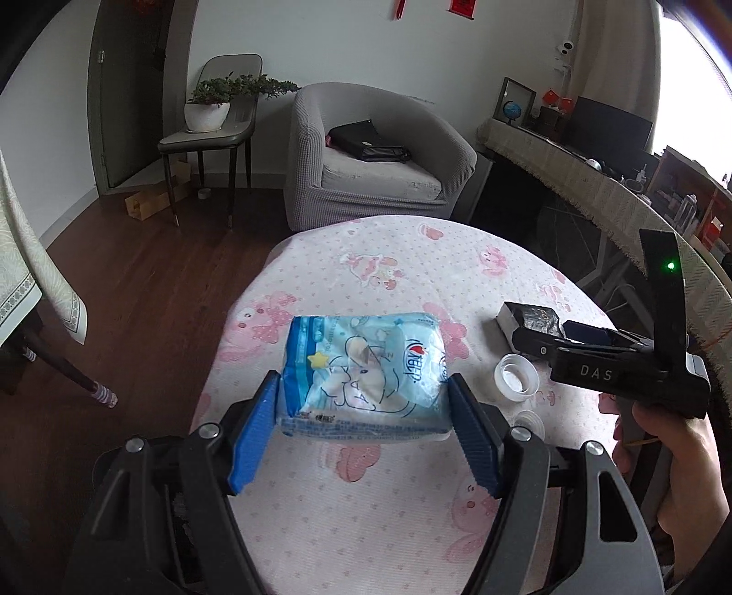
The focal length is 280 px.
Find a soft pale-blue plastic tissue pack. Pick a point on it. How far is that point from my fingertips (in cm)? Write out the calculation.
Where the fingertips would meet: at (363, 376), depth ≈ 13.1 cm
Soft pale-blue plastic tissue pack: at (364, 377), depth ≈ 10.9 cm
Ahead = object depth − fingertip depth = 10.9 − 13.1 = -2.2 cm
Right of the fingertips ≈ 0.1 cm
Down from the fingertips ≈ -0.5 cm
Total distance = √(ahead² + right² + down²) = √((-2.2)² + 0.1² + (-0.5)²) = 2.3 cm
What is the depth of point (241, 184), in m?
1.45
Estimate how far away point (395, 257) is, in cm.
28.6
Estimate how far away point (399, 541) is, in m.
0.11
